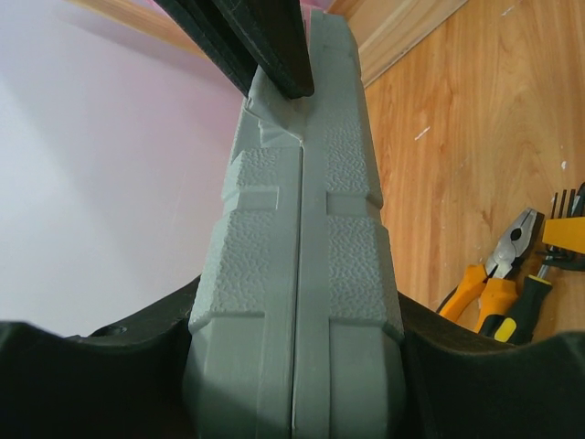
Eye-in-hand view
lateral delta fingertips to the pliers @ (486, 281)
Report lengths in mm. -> 150 right
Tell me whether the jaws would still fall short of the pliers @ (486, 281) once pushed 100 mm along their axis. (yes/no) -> No.
